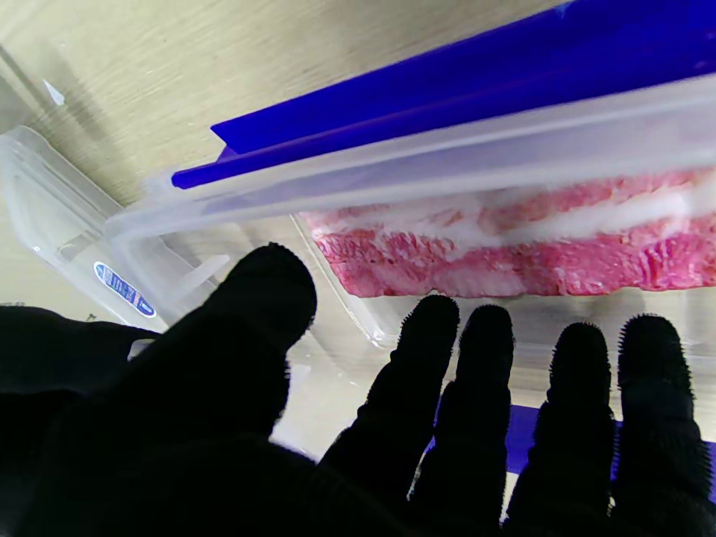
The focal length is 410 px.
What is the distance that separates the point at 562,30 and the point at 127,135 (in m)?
0.203

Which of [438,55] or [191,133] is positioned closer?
[438,55]

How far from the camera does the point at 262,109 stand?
15.7 cm

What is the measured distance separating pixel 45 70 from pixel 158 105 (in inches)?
2.82

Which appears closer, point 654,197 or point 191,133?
point 654,197

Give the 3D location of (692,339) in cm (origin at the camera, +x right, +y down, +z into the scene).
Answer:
(11.6, 2.5, 12.7)

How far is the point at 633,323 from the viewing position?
0.111m

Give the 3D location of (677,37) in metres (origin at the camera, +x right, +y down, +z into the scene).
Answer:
(0.069, -0.050, 0.079)

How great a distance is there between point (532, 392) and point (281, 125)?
15.4cm

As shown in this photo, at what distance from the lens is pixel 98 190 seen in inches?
10.32

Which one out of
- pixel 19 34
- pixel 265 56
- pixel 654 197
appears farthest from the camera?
pixel 19 34

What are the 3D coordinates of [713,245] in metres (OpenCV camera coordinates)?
(0.098, -0.006, 0.100)

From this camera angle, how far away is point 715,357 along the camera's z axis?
129mm

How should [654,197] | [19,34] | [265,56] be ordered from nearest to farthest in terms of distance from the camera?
[654,197] < [265,56] < [19,34]

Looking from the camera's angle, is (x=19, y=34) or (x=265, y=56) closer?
(x=265, y=56)

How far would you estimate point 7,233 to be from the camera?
39.6 cm

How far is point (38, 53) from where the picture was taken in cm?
21.0

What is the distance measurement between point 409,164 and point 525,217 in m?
0.039

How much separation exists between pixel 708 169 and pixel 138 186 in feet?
0.834

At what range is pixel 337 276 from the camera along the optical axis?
182 mm

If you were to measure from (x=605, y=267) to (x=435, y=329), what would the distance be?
0.056m

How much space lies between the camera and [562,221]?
0.114m

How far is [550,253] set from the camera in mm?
122
